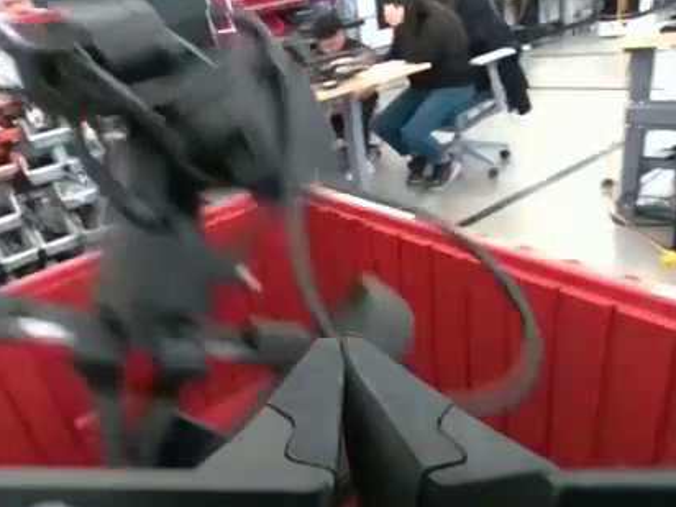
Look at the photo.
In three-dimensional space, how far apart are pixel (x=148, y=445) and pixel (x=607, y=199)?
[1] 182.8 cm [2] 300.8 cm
[2] 300.8 cm
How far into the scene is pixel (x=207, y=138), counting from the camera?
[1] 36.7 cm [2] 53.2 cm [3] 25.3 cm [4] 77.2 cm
[3] 25.3 cm
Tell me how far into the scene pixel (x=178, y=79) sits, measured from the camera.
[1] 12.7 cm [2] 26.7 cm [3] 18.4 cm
[2] 26.7 cm
